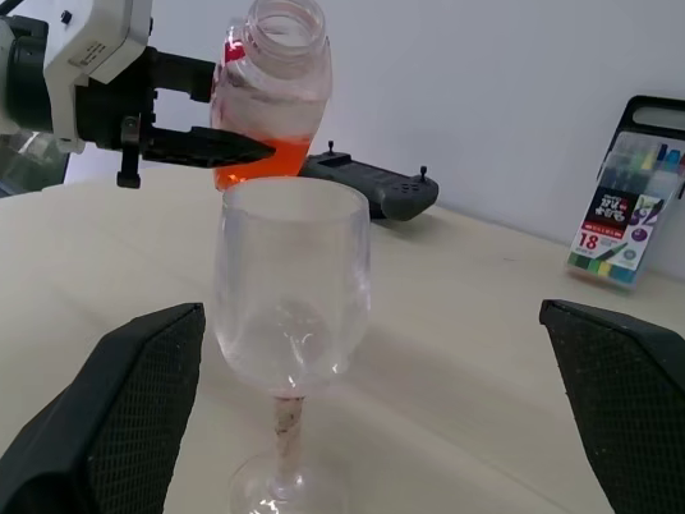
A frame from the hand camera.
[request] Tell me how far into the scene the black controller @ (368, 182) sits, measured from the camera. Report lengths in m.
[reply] Close to 0.615 m.
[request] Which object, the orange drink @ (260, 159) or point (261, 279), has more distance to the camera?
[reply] The orange drink @ (260, 159), by depth.
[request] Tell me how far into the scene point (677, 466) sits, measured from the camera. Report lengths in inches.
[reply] 2.6 in, roughly.
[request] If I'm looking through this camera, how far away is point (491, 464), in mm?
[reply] Depth: 291 mm.
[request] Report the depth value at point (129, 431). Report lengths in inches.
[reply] It's roughly 2.6 in from the lens.
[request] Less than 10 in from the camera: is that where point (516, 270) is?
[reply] no
